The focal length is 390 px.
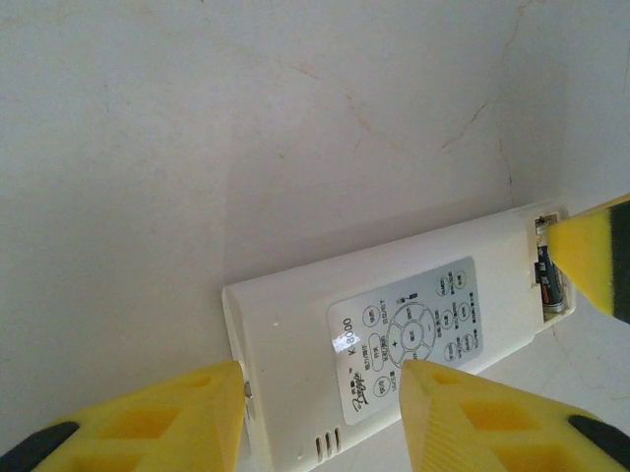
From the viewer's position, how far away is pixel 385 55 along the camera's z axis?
13.0cm

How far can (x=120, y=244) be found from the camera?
0.296 feet

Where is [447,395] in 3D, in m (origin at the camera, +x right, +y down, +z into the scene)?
(0.024, 0.029, 0.071)

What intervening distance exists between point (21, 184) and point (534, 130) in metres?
0.190

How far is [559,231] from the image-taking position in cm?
14.2

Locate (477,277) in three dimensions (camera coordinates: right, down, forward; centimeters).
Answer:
(5.5, 1.4, 13.1)

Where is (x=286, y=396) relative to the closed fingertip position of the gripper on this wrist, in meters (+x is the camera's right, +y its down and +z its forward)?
(-0.009, 0.005, 0.001)

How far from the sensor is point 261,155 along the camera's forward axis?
0.108m

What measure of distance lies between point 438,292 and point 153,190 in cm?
8.7

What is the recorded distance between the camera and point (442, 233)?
130mm

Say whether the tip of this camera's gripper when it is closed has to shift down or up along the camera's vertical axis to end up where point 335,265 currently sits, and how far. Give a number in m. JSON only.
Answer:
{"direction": "up", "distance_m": 0.027}

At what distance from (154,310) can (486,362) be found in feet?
0.363

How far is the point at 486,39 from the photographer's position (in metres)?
0.156

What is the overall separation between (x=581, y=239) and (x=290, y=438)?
11.4cm

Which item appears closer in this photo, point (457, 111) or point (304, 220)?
point (304, 220)

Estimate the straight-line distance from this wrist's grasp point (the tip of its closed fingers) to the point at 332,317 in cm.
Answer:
1.6

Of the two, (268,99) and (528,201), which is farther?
(528,201)

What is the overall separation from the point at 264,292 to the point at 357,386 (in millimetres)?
38

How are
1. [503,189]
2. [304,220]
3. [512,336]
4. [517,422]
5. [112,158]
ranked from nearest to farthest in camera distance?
[517,422] < [112,158] < [304,220] < [512,336] < [503,189]

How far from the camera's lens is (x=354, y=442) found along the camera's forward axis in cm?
10.5

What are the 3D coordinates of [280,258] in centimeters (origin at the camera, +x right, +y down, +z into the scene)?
(-1.0, 0.7, 11.1)

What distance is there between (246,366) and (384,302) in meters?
0.042

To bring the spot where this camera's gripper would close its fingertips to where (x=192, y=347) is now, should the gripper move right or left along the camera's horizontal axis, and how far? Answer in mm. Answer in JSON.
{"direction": "left", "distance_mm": 33}

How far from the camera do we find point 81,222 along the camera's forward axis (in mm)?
86

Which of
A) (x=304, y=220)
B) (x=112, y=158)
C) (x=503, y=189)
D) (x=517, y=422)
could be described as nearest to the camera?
(x=517, y=422)

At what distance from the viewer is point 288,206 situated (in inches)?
4.43

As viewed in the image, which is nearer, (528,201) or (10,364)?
(10,364)
